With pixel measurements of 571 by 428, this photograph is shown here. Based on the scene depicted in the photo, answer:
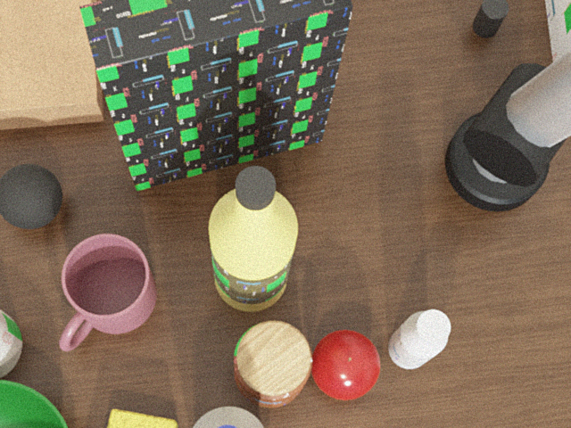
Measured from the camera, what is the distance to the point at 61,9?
1.008 metres

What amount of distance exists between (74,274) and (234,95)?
0.247 meters

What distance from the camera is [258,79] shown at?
828mm

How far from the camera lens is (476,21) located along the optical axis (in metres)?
1.064

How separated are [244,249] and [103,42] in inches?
7.84

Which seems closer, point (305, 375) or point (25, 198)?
point (305, 375)

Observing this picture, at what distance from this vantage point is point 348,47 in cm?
106.8

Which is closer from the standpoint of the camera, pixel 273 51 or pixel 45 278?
pixel 273 51

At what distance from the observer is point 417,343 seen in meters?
0.867

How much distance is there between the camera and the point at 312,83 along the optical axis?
2.860 feet

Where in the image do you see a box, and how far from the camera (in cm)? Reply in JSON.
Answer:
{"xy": [214, 78], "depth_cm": 80.0}

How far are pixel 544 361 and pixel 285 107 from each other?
0.375 meters

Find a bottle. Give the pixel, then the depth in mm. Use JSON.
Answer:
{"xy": [252, 242], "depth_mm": 769}

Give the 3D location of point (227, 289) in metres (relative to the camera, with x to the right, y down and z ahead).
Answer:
(-0.056, 0.072, 0.908)

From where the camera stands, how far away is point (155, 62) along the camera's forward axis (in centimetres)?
73.9

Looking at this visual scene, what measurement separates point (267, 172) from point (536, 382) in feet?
1.415

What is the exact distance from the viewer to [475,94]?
41.68 inches

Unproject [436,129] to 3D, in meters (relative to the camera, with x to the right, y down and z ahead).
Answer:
(0.167, -0.093, 1.044)

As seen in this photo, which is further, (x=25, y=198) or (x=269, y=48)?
(x=25, y=198)
